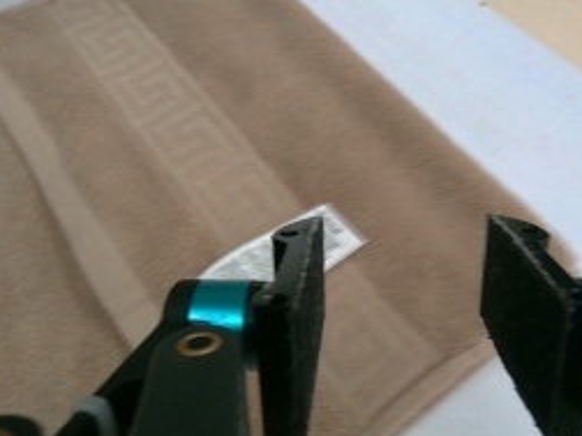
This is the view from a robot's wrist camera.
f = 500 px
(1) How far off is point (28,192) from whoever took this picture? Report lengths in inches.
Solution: about 10.9 inches
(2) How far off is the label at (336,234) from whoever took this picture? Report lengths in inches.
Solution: about 9.5 inches
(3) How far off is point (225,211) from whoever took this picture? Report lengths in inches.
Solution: about 10.1 inches
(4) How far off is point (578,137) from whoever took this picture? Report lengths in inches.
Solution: about 10.0 inches
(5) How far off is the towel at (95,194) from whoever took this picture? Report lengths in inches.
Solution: about 10.7 inches
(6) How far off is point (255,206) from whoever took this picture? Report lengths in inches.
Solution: about 10.1 inches
